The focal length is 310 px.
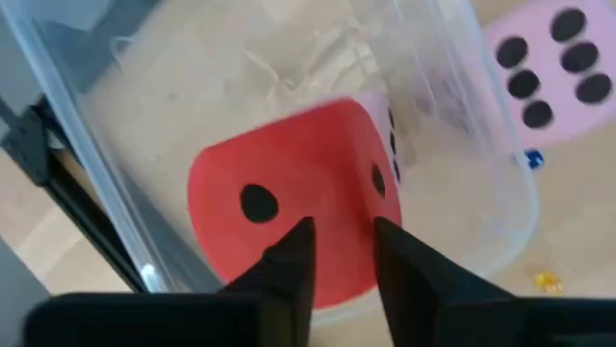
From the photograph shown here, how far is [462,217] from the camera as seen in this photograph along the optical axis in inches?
10.96

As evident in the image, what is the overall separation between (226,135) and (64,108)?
17.5cm

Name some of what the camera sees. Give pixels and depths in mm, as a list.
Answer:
- red die (279,193): 114 mm

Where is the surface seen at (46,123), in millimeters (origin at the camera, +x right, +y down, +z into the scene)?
(-266, -53, 311)

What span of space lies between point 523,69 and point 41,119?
413 millimetres

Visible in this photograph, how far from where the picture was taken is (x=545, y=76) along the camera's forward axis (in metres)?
0.174

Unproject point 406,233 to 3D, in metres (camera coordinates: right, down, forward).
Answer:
(0.028, 0.017, 0.092)

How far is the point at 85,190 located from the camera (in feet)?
1.115

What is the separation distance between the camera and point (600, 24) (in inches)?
6.50

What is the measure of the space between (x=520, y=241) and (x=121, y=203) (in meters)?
0.397

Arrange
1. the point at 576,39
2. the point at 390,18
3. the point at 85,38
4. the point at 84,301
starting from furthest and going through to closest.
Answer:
1. the point at 85,38
2. the point at 390,18
3. the point at 576,39
4. the point at 84,301

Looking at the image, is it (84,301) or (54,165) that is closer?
(84,301)

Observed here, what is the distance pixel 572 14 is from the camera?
167mm

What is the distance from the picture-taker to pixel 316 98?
28.1cm

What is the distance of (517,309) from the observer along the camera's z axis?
4.0 centimetres

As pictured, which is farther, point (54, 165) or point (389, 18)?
point (54, 165)

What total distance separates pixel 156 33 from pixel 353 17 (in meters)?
0.186

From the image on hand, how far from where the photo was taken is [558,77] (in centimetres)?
17.4
